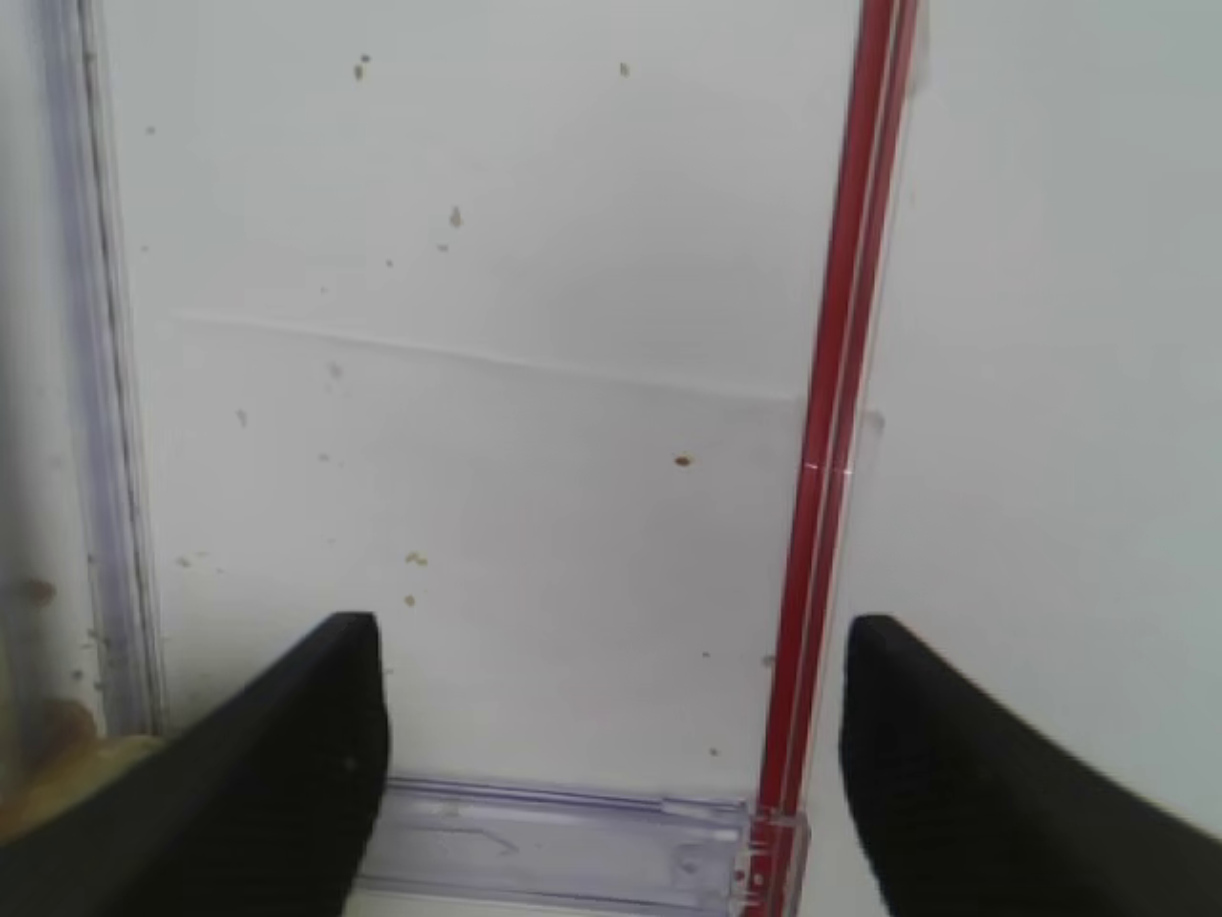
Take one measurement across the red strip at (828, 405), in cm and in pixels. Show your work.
True size ≈ 1.0 cm
Endpoints: (808, 402), (855, 409)
Size in the image = sqrt((855 - 808)^2 + (409 - 402)^2) = 48 px
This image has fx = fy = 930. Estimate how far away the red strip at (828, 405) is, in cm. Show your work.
Distance from the camera = focal length * true size / size in the image = 930 * 1.0 / 48 = 19.4 cm
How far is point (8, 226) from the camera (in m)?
0.20
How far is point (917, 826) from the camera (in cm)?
9.4
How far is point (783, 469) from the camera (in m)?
0.21
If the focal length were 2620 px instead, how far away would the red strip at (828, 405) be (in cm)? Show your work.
Distance from the camera = focal length * true size / size in the image = 2620 * 1.0 / 48 = 54.6 cm
